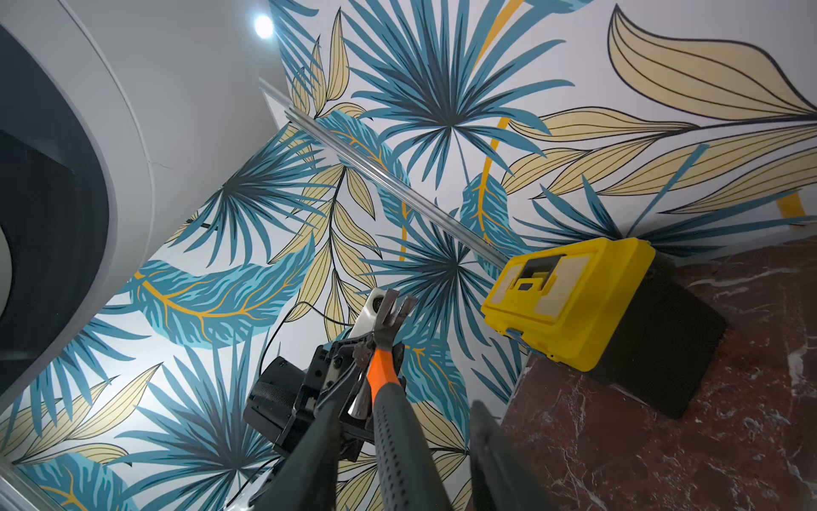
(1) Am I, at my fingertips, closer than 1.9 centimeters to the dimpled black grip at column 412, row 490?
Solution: No
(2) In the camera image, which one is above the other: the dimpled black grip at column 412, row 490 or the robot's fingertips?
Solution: The robot's fingertips
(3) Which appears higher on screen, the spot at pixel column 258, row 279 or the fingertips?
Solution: The spot at pixel column 258, row 279
